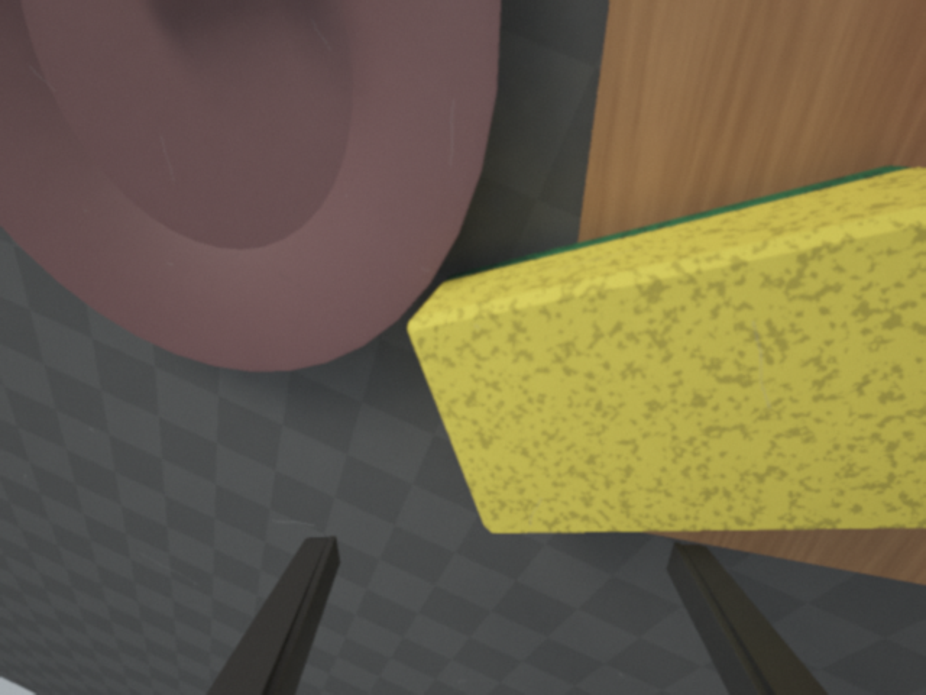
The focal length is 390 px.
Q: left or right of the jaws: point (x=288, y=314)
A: Left
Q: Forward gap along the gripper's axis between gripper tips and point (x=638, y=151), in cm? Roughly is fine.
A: 2 cm
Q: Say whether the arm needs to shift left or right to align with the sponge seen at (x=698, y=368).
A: Right
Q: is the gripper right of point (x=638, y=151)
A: No
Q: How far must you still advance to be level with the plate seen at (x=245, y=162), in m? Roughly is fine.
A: 0.04 m
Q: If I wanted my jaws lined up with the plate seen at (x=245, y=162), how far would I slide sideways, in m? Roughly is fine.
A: 0.07 m to the left
